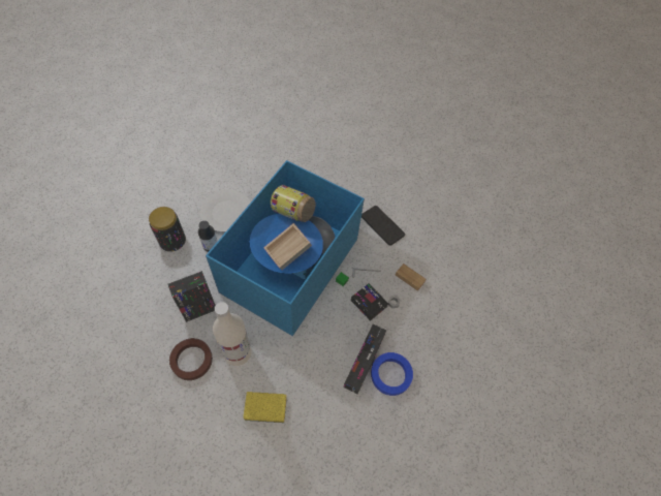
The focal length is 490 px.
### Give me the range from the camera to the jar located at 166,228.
1.40 metres

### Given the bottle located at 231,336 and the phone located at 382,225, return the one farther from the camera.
the phone

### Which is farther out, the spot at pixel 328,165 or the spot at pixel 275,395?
the spot at pixel 328,165

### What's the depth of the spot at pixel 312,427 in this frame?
1.26 metres

